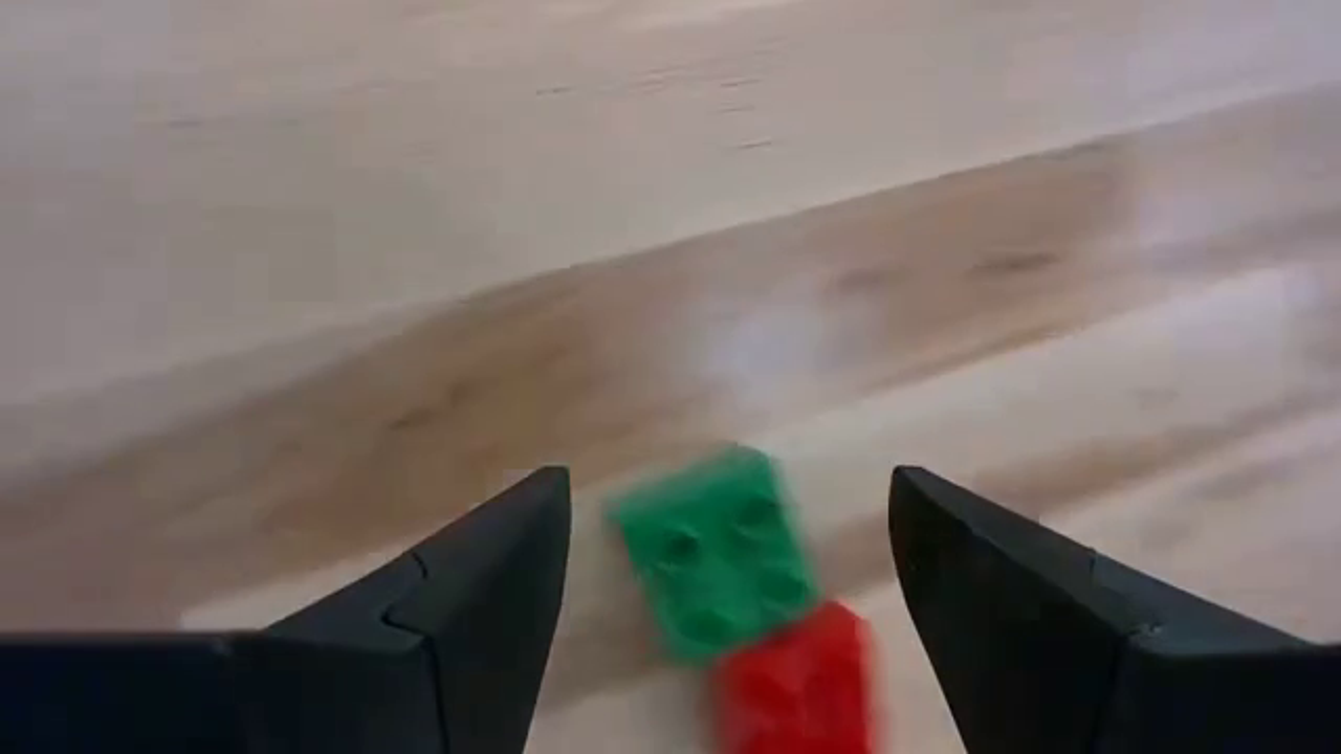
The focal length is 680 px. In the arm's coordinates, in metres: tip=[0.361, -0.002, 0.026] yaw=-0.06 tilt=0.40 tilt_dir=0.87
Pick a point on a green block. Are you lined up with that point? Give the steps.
Green block: pixel (709, 537)
Where the gripper would land: (713, 486)
Error right in the picture: about -0.001 m
Error up in the picture: about -0.009 m
Picture right, in the arm's axes = (cos(yaw), sin(yaw)) = (cos(-0.06), sin(-0.06)) = (0.998, -0.060)
Picture up, in the arm's axes = (-sin(yaw), cos(yaw)) = (0.060, 0.998)
Move = error right * picture right + error up * picture up = -0.001 * (0.998, -0.060) + (-0.009) * (0.060, 0.998) = (-0.002, -0.009) m
Goal = tip + move = (0.361, -0.002) + (-0.002, -0.009) = (0.359, -0.011) m
Distance to move = sqrt((-0.002)^2 + (-0.009)^2) = 0.009 m
Lined up (within 0.02 m)? 0.009 < 0.02, so yes
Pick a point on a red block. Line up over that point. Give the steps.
Red block: pixel (793, 681)
Where the gripper would land: (713, 486)
Error right in the picture: about 0.014 m
Error up in the picture: about -0.037 m
Picture right, in the arm's axes = (cos(yaw), sin(yaw)) = (cos(-0.06), sin(-0.06)) = (0.998, -0.060)
Picture up, in the arm's axes = (-sin(yaw), cos(yaw)) = (0.060, 0.998)
Move = error right * picture right + error up * picture up = 0.014 * (0.998, -0.060) + (-0.037) * (0.060, 0.998) = (0.012, -0.038) m
Goal = tip + move = (0.361, -0.002) + (0.012, -0.038) = (0.373, -0.040) m
Distance to move = sqrt(0.012^2 + (-0.038)^2) = 0.040 m
Lined up to begin with (within 0.02 m)? 0.040 >= 0.02, so no
